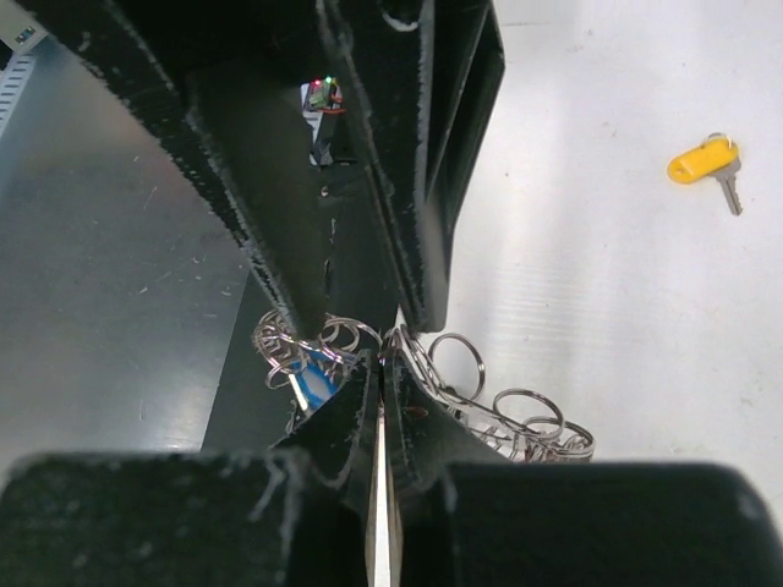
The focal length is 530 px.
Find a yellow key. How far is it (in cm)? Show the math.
Pixel: (716, 153)
Edges: (673, 180), (732, 141)
Apparent size = √((732 − 673)² + (180 − 141)²) = 71 px
Real size ≈ 4.8 cm
Depth = focal length × real size / apparent size = 530 × 4.8 / 71 = 35.8 cm
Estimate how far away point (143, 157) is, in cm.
49.8
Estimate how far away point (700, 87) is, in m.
0.401
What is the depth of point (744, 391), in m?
0.323
